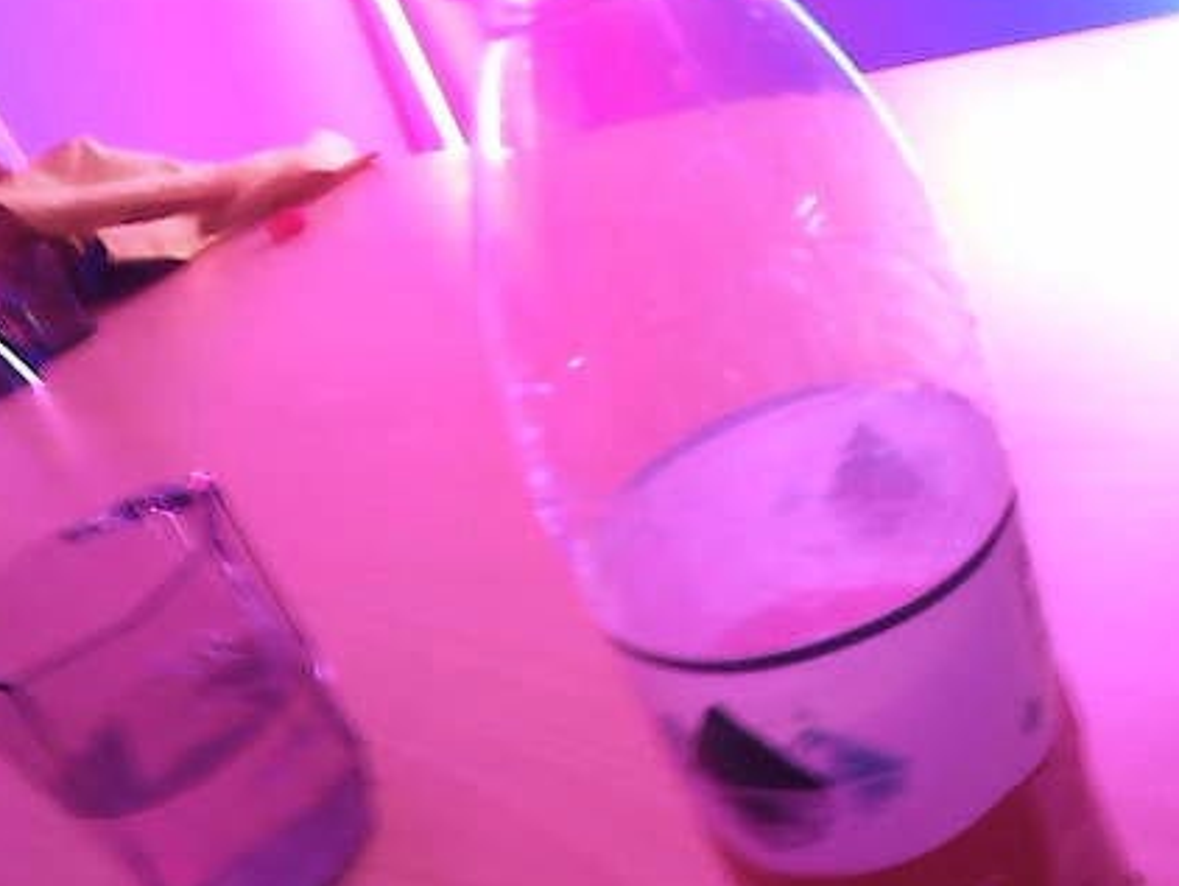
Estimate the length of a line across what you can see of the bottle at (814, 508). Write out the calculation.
True size ≈ 5.7 cm
Edges: (576, 578), (1002, 453)
Size in the image = √((1002 − 576)² + (578 − 453)²) = 444 px
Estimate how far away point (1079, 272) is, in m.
0.474
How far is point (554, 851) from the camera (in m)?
0.331
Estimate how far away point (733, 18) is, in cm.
14.1
